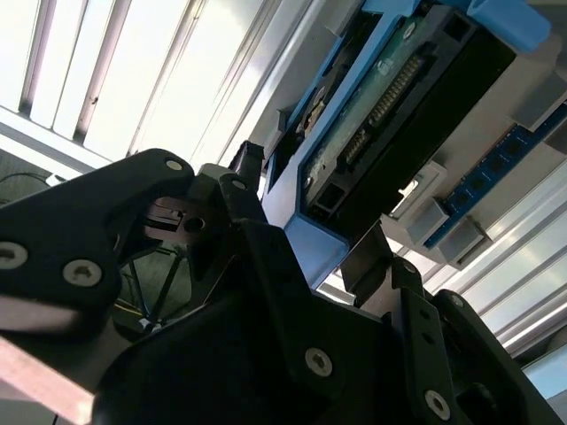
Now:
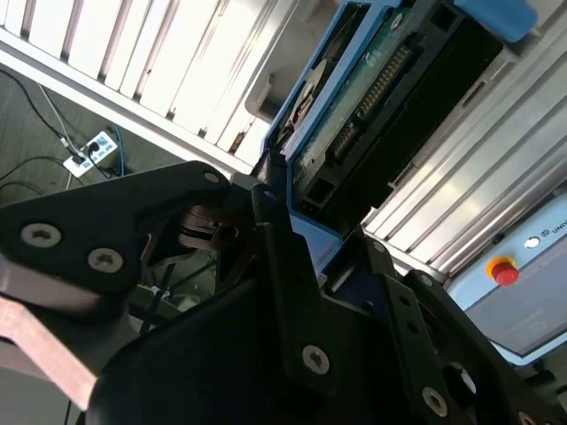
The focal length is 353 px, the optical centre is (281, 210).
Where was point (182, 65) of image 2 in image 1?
[143, 90]
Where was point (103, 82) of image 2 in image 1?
[27, 117]
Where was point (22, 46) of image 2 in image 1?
out of view
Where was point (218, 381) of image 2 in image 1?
on the gripper
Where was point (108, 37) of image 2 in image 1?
[27, 50]
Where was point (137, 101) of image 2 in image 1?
[80, 143]
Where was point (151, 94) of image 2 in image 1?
[99, 131]
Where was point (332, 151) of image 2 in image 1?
moved
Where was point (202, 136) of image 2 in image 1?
hidden
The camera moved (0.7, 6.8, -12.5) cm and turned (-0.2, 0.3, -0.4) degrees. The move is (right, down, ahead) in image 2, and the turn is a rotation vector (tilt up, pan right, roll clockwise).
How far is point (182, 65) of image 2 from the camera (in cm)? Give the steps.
Match in image 1: (143, 90)
Lens distortion: small
Without the rotation = (143, 90) rotated by (0.2, -0.3, 0.4) degrees = (142, 87)
Shift in x = 142 - 182 = -40 px
Pixels from centre = 142 - 281 = -139 px
Depth = (focal length * move right - pixels from centre * move ahead) / shift = (353 * 0.7 - (-139) * (-12.5)) / (-40) = (247.1 - 1737.5) / (-40) = -1490.4 / (-40) = 37.3 cm
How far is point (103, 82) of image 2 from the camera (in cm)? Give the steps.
Match in image 1: (27, 117)
Lens distortion: small
Without the rotation = (27, 117) rotated by (0.2, -0.3, 0.4) degrees = (25, 114)
Shift in x = 25 - 103 = -78 px
Pixels from centre = 25 - 281 = -256 px
Depth = (focal length * move right - pixels from centre * move ahead) / shift = (353 * 0.7 - (-256) * (-12.5)) / (-78) = (247.1 - 3200) / (-78) = -2952.9 / (-78) = 37.9 cm
